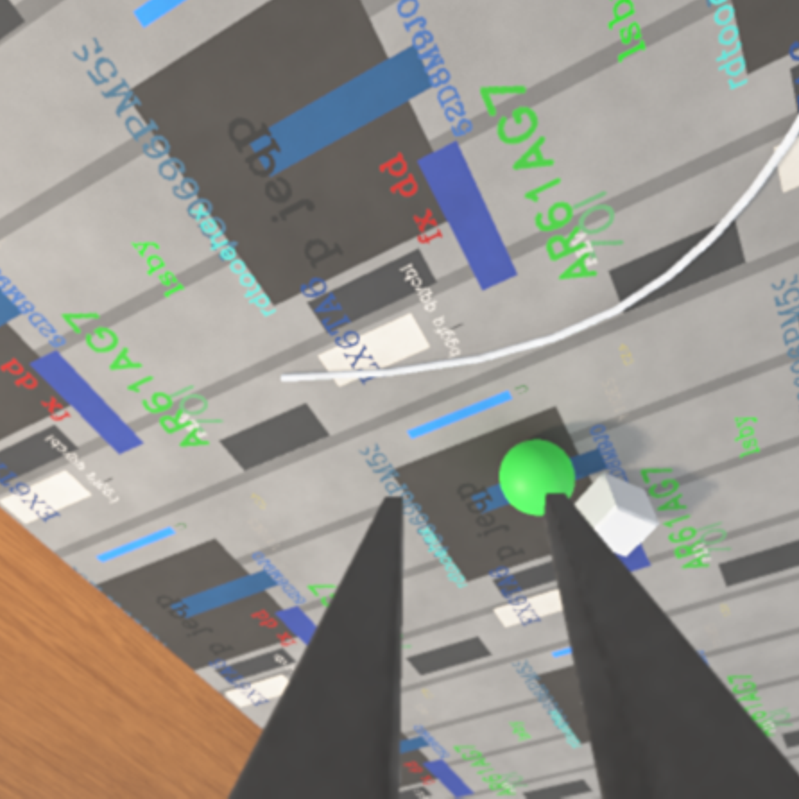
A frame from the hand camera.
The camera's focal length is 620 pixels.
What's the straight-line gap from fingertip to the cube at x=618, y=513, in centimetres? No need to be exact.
Roughly 22 cm.
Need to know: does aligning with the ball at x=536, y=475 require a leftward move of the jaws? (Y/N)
N.
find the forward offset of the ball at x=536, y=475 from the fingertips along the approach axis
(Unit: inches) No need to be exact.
Roughly 5 in.
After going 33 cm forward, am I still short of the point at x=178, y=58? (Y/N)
N.
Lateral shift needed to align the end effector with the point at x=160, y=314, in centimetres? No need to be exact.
14 cm to the left.
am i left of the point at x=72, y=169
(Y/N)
N.
